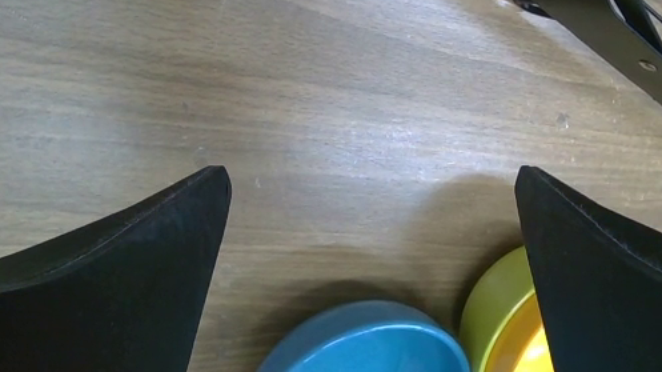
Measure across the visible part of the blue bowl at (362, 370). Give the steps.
Physical size ≈ 9.9 cm
Edge pixels: (264, 362), (468, 362)
Apparent size = 468 - 264 = 204 px
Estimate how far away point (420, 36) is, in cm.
24.7
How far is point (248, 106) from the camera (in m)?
0.225
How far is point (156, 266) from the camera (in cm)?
10.5
